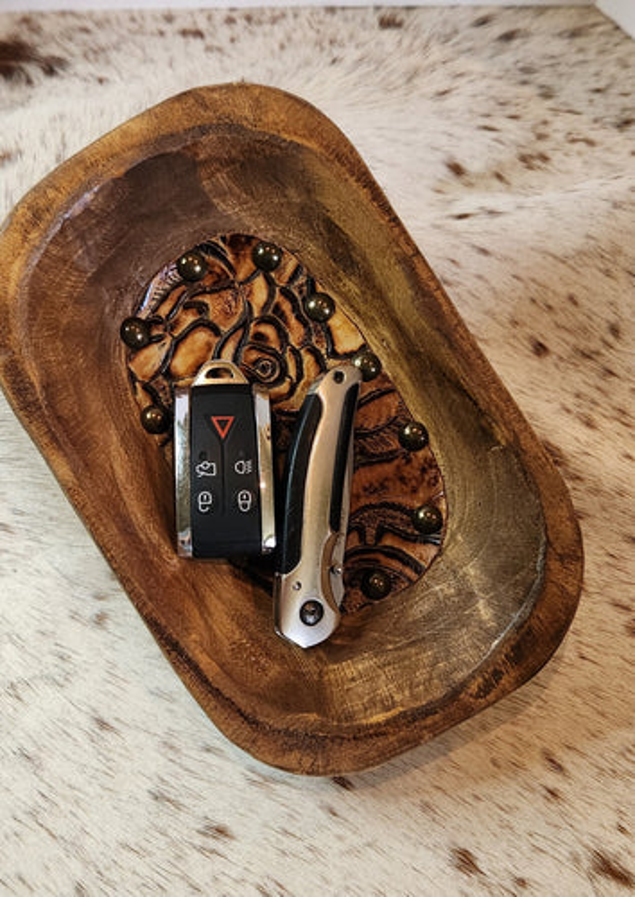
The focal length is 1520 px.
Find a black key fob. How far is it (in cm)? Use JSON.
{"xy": [223, 465], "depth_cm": 57.2}
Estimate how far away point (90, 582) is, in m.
0.617
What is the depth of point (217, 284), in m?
0.610
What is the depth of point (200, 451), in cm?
57.4
